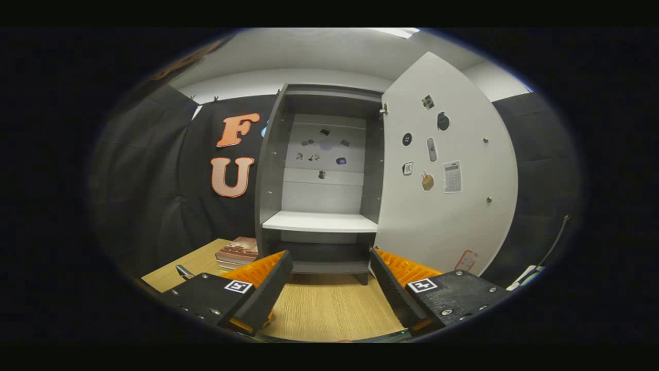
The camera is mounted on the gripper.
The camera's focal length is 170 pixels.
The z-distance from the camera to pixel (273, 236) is 59.8 cm.
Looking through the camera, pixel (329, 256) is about 66.4 cm away.
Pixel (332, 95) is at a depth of 53.9 cm.
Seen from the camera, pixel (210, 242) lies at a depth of 74.0 cm.
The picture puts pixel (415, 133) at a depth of 31.3 cm.
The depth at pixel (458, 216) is 18.5 cm.
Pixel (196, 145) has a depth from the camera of 79.0 cm.
